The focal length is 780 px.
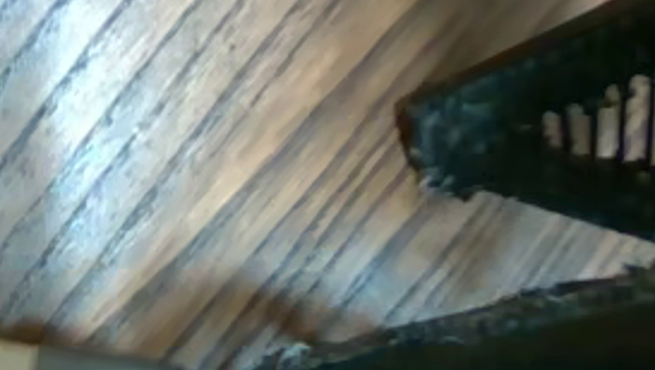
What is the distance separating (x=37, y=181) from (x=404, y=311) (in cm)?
7.7

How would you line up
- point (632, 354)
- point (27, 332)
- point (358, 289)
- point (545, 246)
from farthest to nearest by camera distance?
point (545, 246), point (358, 289), point (27, 332), point (632, 354)

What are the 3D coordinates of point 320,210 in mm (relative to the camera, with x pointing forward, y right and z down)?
(149, -2, 5)

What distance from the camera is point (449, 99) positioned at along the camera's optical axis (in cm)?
14.8

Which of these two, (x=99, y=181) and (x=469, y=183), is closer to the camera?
(x=99, y=181)

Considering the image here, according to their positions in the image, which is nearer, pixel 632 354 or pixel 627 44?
pixel 632 354

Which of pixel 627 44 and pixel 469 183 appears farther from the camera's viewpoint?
pixel 469 183

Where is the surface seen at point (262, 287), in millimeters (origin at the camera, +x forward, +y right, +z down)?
(144, -12, 19)

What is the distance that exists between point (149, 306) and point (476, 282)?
0.072 metres

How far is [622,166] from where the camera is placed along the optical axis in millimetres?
148

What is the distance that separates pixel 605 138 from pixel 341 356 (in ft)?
0.296

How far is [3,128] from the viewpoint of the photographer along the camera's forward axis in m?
0.120

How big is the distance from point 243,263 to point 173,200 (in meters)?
0.018

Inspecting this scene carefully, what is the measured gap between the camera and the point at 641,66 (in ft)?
0.448

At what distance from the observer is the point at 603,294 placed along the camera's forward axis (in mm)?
67

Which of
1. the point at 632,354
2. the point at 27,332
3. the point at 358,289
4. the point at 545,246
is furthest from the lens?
the point at 545,246

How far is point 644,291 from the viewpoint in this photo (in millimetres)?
65

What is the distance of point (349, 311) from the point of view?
0.504 feet

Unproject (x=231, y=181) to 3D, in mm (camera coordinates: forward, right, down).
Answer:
(140, -17, 0)

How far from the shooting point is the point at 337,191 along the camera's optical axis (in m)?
0.150

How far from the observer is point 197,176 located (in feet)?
0.448

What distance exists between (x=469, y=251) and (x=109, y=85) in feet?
0.271
